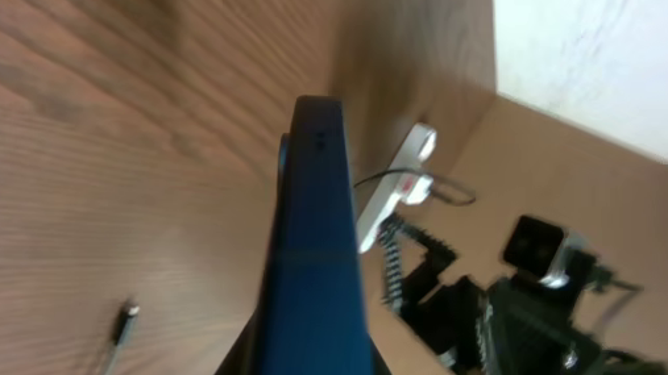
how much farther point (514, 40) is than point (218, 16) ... 49 cm
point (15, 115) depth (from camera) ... 17 cm
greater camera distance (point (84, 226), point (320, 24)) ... point (320, 24)
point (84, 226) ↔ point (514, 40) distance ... 71 cm
